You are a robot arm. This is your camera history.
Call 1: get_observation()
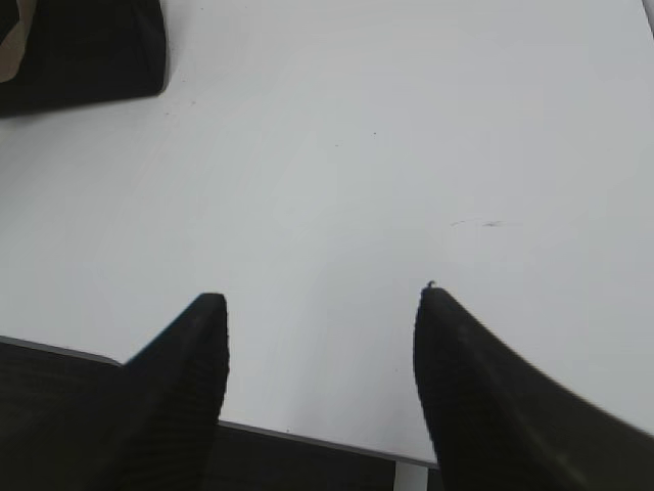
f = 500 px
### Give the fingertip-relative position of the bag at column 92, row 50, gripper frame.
182 mm left, 33 mm up, 339 mm forward

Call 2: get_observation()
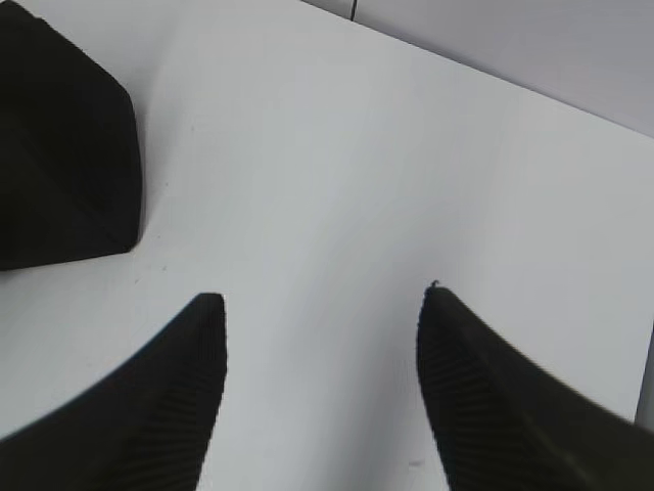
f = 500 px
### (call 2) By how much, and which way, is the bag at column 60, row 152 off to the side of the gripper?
178 mm left

